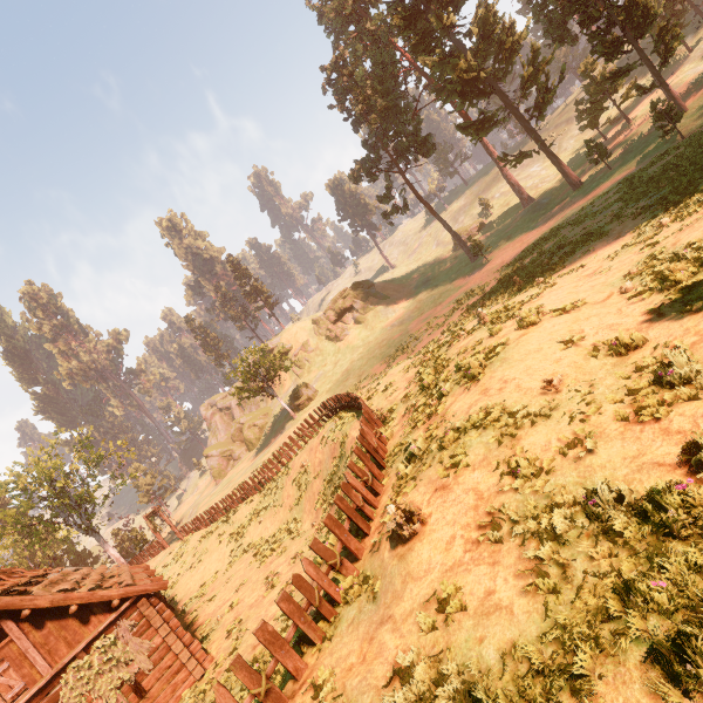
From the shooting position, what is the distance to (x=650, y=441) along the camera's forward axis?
19.0 ft

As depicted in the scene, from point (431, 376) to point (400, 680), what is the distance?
9.89m

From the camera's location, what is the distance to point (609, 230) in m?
19.6

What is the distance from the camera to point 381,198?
49.5 m

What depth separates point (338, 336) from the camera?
5634 centimetres

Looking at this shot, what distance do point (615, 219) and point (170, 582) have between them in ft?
123

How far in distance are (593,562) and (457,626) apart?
6.63 feet

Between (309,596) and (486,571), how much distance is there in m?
3.79

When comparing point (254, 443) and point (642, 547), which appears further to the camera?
point (254, 443)

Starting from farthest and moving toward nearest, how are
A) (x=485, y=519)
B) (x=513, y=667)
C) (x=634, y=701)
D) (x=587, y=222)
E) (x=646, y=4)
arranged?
(x=646, y=4), (x=587, y=222), (x=485, y=519), (x=513, y=667), (x=634, y=701)

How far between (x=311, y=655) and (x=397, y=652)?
262cm

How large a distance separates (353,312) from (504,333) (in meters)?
48.1

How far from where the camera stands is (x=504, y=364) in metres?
10.0

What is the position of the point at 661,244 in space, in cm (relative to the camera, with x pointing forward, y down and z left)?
(1278, -363, -1053)

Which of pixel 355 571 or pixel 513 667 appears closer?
pixel 513 667

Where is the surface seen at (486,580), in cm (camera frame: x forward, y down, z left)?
(547, 336, -199)

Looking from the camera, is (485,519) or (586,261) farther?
(586,261)

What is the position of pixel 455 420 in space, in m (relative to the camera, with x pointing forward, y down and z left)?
(9.58, 1.76, -2.65)

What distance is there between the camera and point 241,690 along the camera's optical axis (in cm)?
1048

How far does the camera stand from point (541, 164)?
61.8 meters

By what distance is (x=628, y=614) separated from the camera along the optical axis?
4.00 metres

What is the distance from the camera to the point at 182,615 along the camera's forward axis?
68.3 ft

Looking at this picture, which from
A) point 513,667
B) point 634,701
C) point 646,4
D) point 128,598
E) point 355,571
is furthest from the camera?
point 646,4
